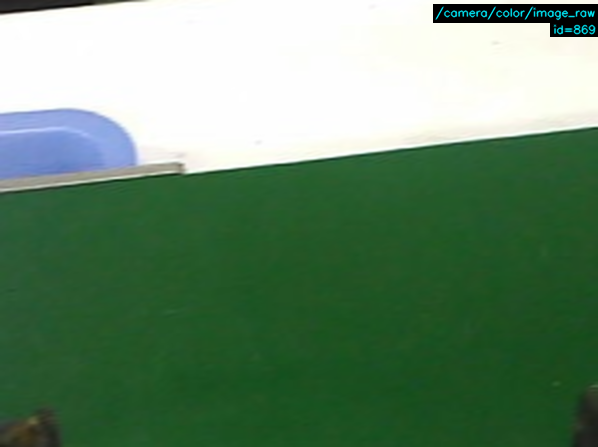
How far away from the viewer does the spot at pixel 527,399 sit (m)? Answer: From the look of it, the spot at pixel 527,399 is 0.279 m from the camera.
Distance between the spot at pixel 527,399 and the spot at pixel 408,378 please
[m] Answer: The distance separating the spot at pixel 527,399 and the spot at pixel 408,378 is roughly 0.036 m.
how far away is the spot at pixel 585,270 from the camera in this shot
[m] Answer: From where the picture was taken, the spot at pixel 585,270 is about 0.305 m away.
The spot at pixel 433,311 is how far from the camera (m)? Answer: The spot at pixel 433,311 sits 0.301 m from the camera.
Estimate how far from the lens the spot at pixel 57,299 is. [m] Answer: From the viewpoint of this photo, the spot at pixel 57,299 is 0.315 m away.
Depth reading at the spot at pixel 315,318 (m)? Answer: Relative to the camera, the spot at pixel 315,318 sits at a depth of 0.302 m.
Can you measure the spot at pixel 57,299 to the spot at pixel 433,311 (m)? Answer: Between the spot at pixel 57,299 and the spot at pixel 433,311, the distance is 0.124 m.
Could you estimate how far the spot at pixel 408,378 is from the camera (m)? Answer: In this image, the depth of the spot at pixel 408,378 is roughly 0.287 m.
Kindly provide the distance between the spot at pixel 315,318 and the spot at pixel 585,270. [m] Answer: The spot at pixel 315,318 and the spot at pixel 585,270 are 0.089 m apart.
